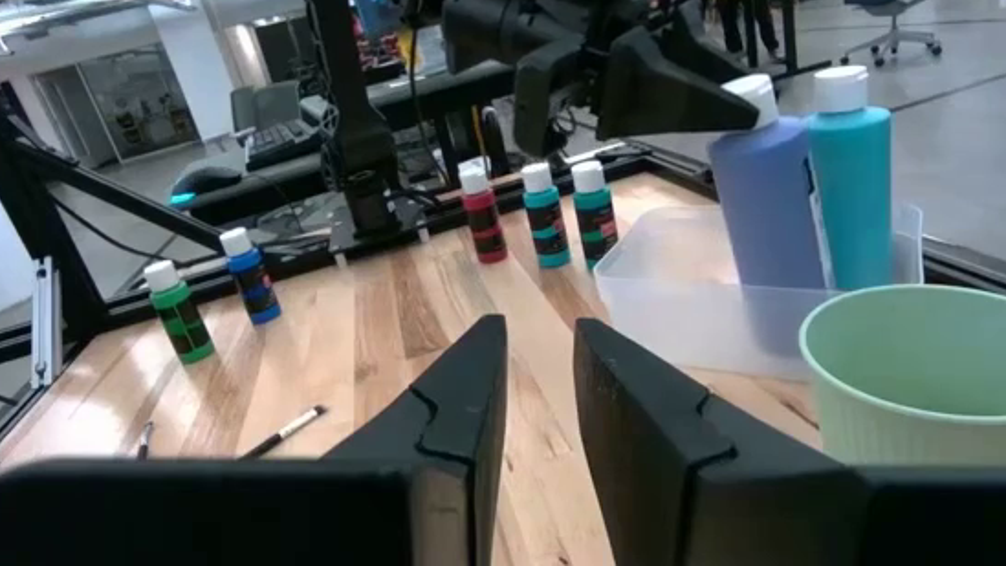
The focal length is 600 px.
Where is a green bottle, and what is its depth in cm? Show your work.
Position in the image: (174, 303)
Edge pixels: (155, 264), (202, 358)
Size in the image = √((202 - 155)² + (358 - 264)²) = 105 px
Actual size ≈ 10.0 cm
Depth = focal length × actual size / size in the image = 600 × 10.0 / 105 = 57.1 cm
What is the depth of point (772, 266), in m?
0.344
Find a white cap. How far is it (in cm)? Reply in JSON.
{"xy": [841, 81], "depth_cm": 31.5}
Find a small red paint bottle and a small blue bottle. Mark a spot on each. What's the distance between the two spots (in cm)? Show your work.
Small red paint bottle: at (479, 202), depth ≈ 61.3 cm
Small blue bottle: at (255, 288), depth ≈ 61.7 cm
Gap in the image plane ≈ 24.9 cm
Depth gap = 61.7 - 61.3 = 0.4 cm
Straight-line distance = √(gap in the image plane² + depth gap²) = √(24.9² + 0.4²) = 24.9 cm
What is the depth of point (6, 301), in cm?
338.3
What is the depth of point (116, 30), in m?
4.355
